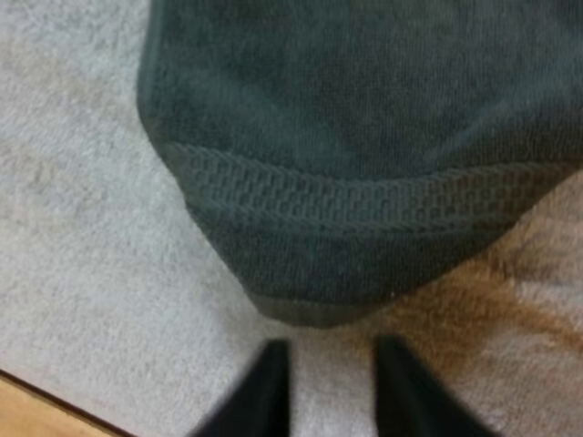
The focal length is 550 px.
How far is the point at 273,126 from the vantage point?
220 mm

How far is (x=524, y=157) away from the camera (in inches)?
7.74

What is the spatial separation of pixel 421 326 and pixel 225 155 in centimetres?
11.8

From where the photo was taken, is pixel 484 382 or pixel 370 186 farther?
pixel 484 382

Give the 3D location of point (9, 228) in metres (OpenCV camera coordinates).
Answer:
(-0.144, 0.000, 0.279)

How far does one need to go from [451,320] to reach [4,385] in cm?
22.9

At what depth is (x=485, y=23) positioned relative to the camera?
0.212 metres

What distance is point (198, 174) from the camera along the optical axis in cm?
16.4

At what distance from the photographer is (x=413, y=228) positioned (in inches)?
5.88

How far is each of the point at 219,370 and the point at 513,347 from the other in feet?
0.435

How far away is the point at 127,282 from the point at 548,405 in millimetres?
196

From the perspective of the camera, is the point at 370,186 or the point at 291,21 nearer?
the point at 370,186

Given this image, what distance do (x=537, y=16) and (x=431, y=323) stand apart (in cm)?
12.6

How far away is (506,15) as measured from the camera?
0.210 meters

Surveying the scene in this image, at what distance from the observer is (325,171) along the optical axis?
0.529ft

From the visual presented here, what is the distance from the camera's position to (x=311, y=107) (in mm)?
221

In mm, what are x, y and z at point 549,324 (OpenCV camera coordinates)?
(99, 39, 221)

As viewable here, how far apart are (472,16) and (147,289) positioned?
188mm

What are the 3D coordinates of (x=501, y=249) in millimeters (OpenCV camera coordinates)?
(81, 9, 222)

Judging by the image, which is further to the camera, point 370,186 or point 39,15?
point 39,15

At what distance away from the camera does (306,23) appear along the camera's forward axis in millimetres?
224
